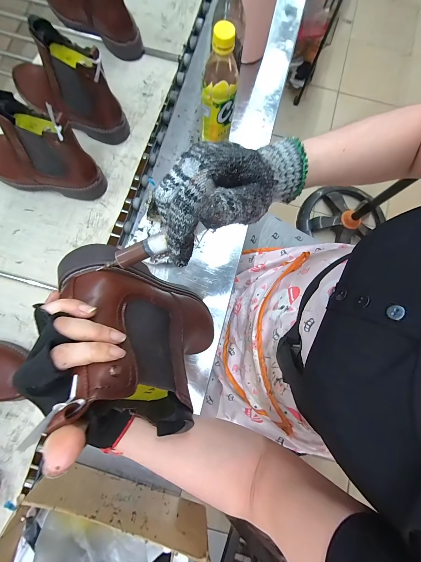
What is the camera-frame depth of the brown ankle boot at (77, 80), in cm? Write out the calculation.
Edges: (12, 68), (129, 134)
Real size across the line of sight ≈ 26.6 cm
Size in pixels = √((129 − 12)² + (134 − 68)²) = 134 px
Focal length ≈ 240 px
Distance from the camera = focal length × real size ÷ size in pixels = 240 × 26.6 ÷ 134 = 47.6 cm
